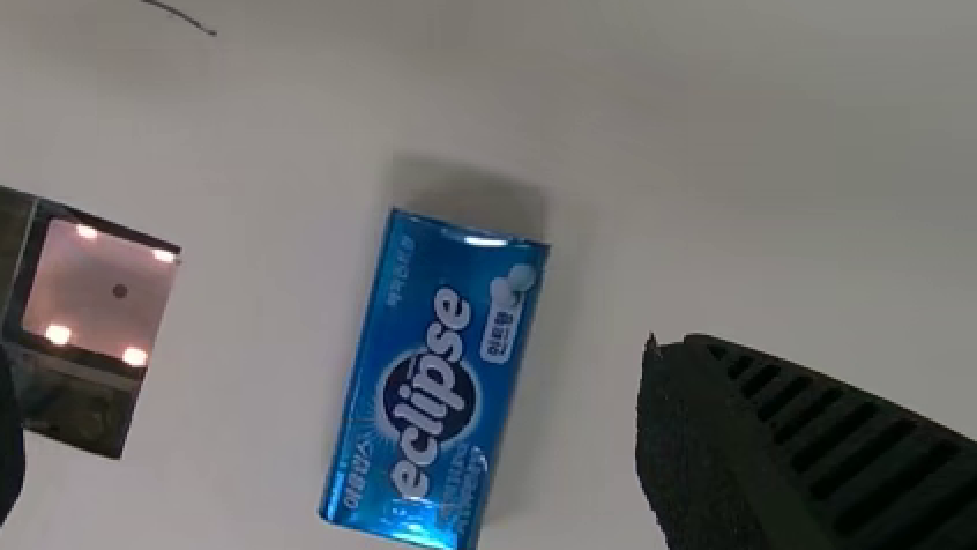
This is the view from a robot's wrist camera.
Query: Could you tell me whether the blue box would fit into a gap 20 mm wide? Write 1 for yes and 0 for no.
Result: 0
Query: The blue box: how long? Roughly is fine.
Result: Around 74 mm
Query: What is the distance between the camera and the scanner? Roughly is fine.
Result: Around 234 mm
